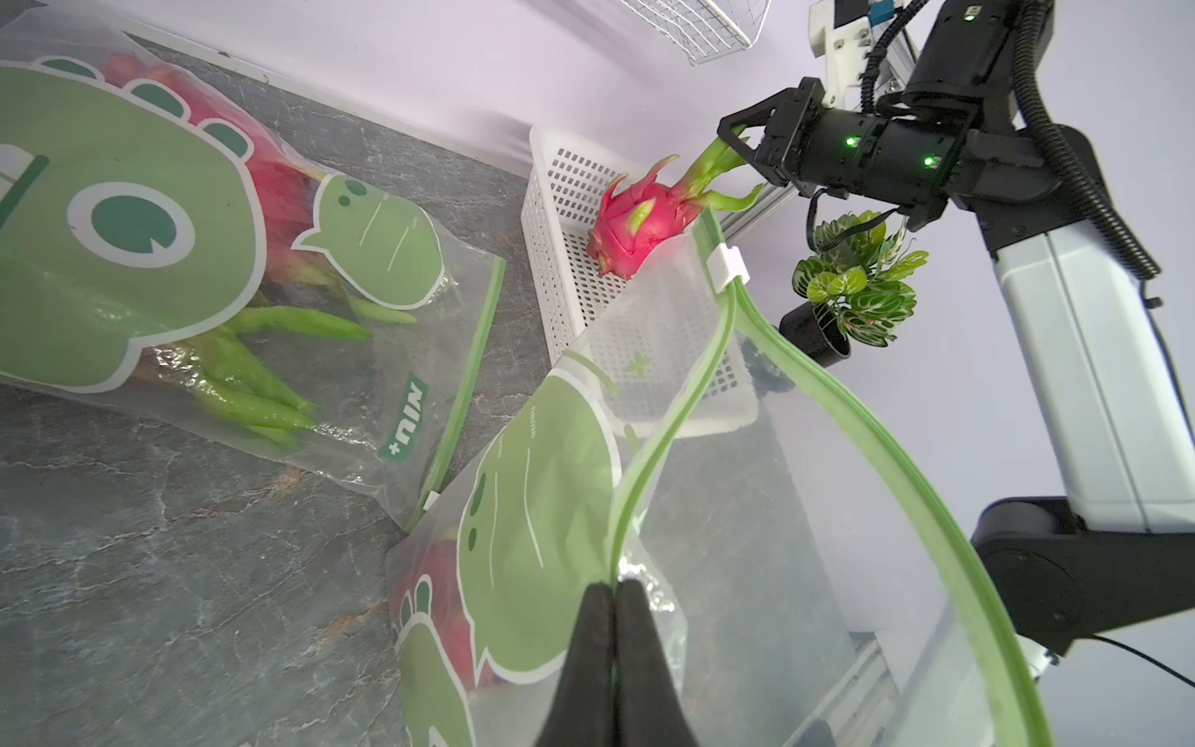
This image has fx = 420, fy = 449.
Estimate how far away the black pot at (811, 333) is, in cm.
54.5
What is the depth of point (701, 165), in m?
0.429
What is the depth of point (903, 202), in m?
0.310
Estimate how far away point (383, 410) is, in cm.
30.5
